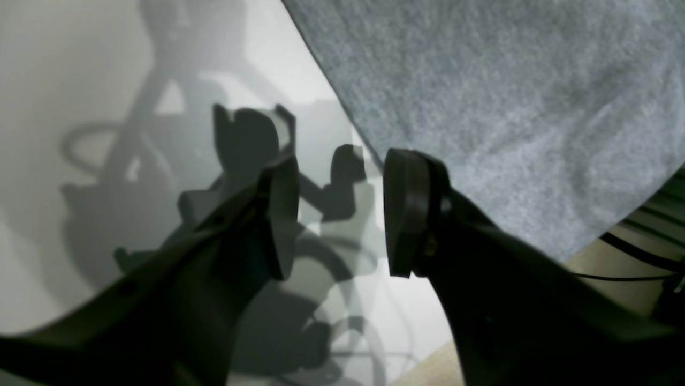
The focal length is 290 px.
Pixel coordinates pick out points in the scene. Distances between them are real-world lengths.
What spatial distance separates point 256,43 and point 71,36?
0.267 ft

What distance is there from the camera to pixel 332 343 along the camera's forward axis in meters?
0.213

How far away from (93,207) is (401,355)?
0.225 m

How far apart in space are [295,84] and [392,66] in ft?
0.168

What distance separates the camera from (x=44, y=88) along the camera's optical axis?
0.135 meters

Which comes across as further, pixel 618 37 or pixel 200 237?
pixel 618 37

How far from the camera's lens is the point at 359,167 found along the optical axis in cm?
16.6

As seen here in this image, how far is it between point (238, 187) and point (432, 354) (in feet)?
0.629

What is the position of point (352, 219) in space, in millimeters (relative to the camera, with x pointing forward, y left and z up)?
(177, -3, -14)

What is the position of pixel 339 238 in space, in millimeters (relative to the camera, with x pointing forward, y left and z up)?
(181, 5, -27)

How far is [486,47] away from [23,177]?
0.844ft

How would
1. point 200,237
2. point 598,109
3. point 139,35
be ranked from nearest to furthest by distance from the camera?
point 200,237 < point 139,35 < point 598,109

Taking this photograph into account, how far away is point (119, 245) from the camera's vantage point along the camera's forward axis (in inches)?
6.58

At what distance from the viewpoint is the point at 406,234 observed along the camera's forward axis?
8.6 centimetres

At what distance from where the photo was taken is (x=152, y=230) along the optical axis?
0.166 metres

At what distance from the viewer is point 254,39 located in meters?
0.136

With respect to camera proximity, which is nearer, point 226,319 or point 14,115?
point 226,319

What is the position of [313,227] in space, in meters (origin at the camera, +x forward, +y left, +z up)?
(0.176, 0.021, -0.019)

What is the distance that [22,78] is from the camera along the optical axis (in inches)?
5.21

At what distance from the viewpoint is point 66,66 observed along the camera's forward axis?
132 millimetres

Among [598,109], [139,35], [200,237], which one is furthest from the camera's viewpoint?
[598,109]

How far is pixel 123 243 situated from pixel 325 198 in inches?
4.72

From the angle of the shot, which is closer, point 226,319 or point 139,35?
point 226,319
